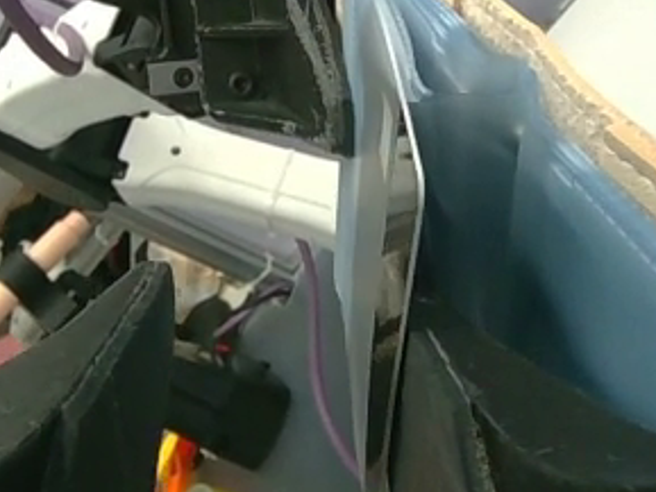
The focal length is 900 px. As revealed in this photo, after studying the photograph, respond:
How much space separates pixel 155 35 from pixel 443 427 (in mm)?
311

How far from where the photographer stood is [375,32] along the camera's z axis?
14.0 cm

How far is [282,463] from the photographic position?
845mm

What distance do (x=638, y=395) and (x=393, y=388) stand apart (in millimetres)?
33

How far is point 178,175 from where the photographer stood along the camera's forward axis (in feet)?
1.96

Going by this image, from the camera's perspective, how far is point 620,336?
9.8cm

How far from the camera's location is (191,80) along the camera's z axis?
0.25 m

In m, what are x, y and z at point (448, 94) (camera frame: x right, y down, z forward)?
(0.016, -0.020, 0.119)

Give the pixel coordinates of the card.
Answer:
[371, 193]

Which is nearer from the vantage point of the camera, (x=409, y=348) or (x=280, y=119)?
(x=409, y=348)

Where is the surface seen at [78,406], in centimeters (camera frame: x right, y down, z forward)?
(-2.3, 1.5, 8.4)

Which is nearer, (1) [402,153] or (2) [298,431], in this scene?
(1) [402,153]

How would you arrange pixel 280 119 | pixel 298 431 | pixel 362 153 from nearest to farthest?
pixel 362 153
pixel 280 119
pixel 298 431

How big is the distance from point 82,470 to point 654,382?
2.22 inches

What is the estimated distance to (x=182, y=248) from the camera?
0.92m

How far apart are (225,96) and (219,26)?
19mm

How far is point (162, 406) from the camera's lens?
13.2 cm

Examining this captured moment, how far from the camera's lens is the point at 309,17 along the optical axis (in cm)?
18.8
